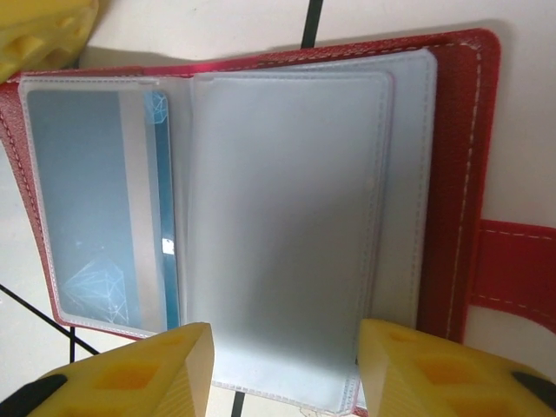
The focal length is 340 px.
From the viewpoint of this photo, the spot at (98, 151) is 4.4in away.
From the viewpoint of this photo, the spot at (139, 168) is 4.3in away.
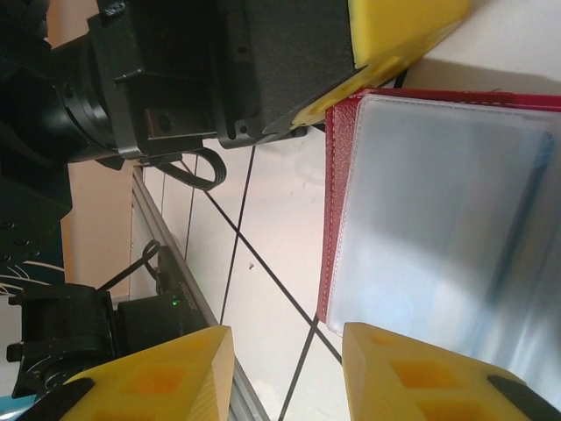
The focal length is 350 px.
From the viewpoint of this photo, the spot at (357, 62) is 3.7in away.
From the viewpoint of this photo, the spot at (536, 39) is 3.8in away.
